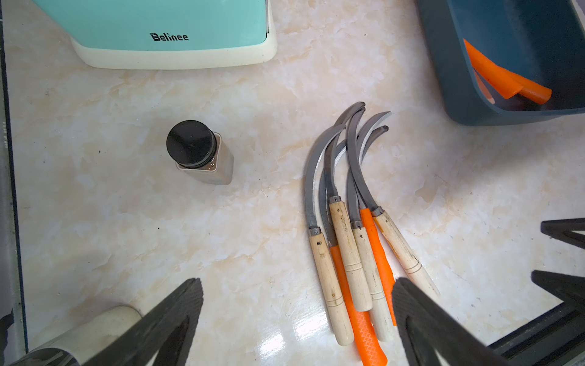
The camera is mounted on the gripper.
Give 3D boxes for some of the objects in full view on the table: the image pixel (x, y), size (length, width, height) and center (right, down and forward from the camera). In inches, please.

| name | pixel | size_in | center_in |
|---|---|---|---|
| jar with black lid | [198, 151] | [1.9, 1.8, 4.1] | [-3.9, -0.9, 9.5] |
| sickle with wooden handle | [341, 325] | [10.3, 2.2, 1.0] | [1.8, 2.1, 11.2] |

